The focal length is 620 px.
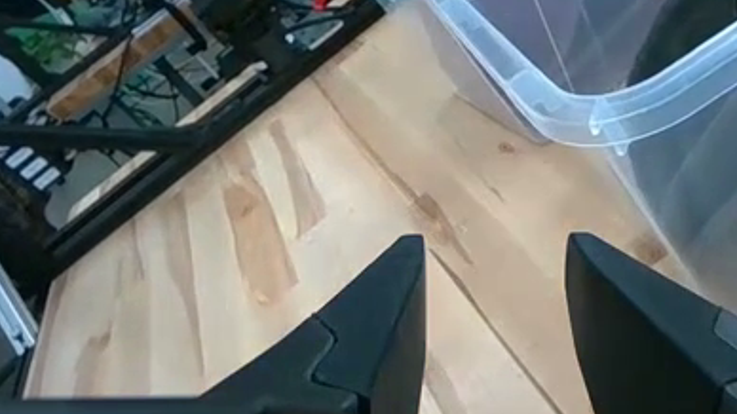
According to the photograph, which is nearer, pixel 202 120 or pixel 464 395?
pixel 464 395

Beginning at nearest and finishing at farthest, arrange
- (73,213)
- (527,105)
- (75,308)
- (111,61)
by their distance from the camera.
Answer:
(527,105) < (75,308) < (73,213) < (111,61)

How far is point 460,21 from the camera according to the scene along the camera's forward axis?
0.781 ft

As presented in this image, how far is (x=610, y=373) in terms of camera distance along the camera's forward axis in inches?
3.41

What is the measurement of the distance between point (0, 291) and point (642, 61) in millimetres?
665

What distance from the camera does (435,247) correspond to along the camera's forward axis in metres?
0.398

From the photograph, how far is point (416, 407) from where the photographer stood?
0.305 ft

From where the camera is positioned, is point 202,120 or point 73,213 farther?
point 73,213

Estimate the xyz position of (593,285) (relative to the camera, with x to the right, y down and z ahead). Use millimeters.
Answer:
(35, 12, 92)

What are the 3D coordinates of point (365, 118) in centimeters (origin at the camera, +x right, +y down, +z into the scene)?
(-0.1, -8.3, 57.8)

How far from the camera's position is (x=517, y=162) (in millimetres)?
404

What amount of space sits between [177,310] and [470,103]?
0.295m

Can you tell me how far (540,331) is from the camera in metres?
0.309

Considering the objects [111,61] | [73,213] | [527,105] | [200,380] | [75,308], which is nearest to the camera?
[527,105]

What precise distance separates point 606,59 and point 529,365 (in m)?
0.186

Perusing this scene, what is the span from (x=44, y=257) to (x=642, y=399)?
2.582 feet

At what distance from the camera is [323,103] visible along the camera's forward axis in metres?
0.659

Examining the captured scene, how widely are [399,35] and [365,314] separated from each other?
2.046 ft

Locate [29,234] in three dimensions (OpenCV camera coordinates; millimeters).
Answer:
(-377, 29, 750)

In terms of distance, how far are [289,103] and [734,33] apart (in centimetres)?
61.2

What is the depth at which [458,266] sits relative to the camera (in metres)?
0.374

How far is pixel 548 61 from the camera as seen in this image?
0.336 metres

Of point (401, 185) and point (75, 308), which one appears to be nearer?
point (401, 185)
